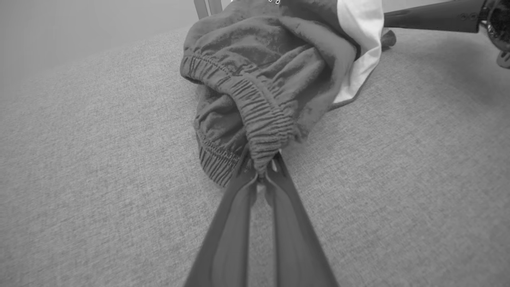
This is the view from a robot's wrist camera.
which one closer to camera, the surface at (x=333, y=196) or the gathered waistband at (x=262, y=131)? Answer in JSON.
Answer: {"estimate": "gathered waistband at (x=262, y=131)"}
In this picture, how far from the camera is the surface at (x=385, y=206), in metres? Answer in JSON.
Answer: {"estimate_m": 0.113}
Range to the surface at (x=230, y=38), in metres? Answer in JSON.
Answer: {"estimate_m": 0.157}
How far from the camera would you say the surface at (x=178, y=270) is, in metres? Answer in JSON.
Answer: {"estimate_m": 0.101}
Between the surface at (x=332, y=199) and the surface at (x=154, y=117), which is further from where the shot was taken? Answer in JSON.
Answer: {"estimate": "surface at (x=154, y=117)"}
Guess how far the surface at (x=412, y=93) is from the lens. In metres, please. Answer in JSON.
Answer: {"estimate_m": 0.160}
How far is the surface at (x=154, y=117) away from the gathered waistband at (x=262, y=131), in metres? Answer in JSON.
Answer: {"estimate_m": 0.117}
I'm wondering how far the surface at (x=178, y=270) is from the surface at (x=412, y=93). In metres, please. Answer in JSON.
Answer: {"estimate_m": 0.213}
